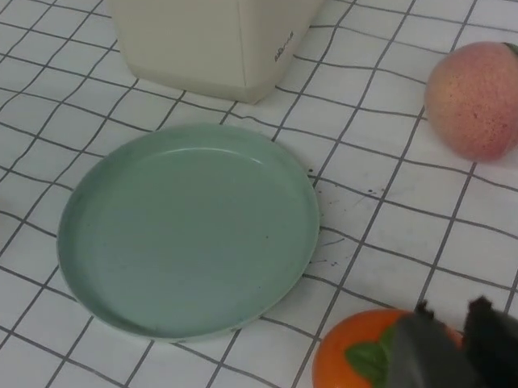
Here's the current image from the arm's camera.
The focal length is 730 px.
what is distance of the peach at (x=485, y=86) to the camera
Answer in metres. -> It's roughly 0.466 m from the lens.
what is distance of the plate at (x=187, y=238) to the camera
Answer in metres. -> It's roughly 0.525 m from the lens.
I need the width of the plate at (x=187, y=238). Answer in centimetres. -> Maybe 18.6 cm.
